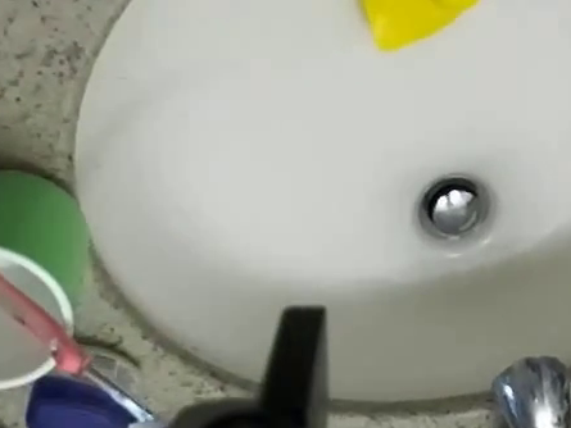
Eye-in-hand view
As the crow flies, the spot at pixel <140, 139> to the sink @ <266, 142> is 6.6 cm.
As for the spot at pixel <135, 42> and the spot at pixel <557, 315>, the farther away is the spot at pixel <557, 315>.
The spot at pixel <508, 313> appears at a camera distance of 59.2 cm.
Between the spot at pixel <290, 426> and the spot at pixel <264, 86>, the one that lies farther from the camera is the spot at pixel <264, 86>.
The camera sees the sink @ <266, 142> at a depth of 51.7 cm.
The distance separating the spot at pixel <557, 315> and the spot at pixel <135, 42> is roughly 31.2 cm.
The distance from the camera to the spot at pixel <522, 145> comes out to 53.3 cm.
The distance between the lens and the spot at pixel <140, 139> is 50.1 cm.
